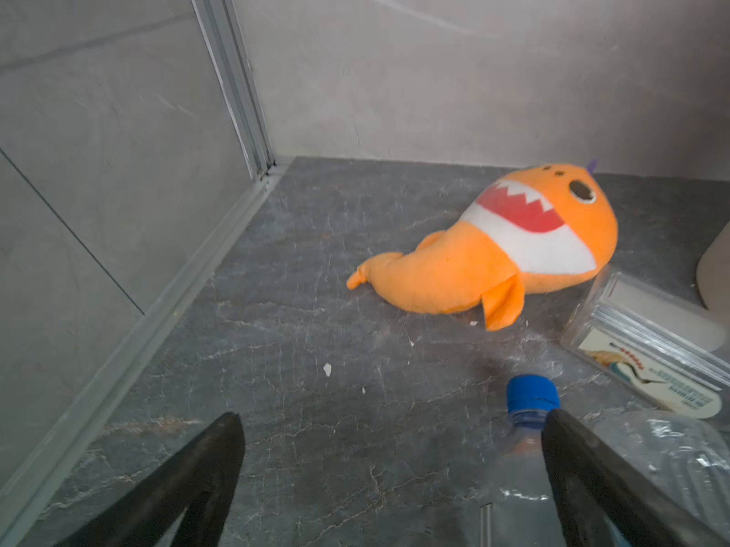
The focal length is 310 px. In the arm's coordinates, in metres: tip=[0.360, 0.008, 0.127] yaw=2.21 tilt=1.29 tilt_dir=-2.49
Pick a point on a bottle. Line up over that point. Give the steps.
Bottle: at (517, 511)
Spot straight below the gripper: (396, 521)
Error right in the picture ~ 0.072 m
Error up in the picture ~ 0.004 m
Picture right, in the arm's axes = (cos(yaw), sin(yaw)) = (cos(2.21), sin(2.21)) = (-0.597, 0.803)
Picture up, in the arm's axes = (-sin(yaw), cos(yaw)) = (-0.803, -0.597)
Move = error right * picture right + error up * picture up = 0.072 * (-0.597, 0.803) + 0.004 * (-0.803, -0.597) = (-0.046, 0.055) m
Target = tip + move = (0.360, 0.008) + (-0.046, 0.055) = (0.314, 0.063) m
Length of the move = sqrt((-0.046)**2 + 0.055**2) = 0.072 m
Lined up already (within 0.02 m)? 0.072 >= 0.02, so no
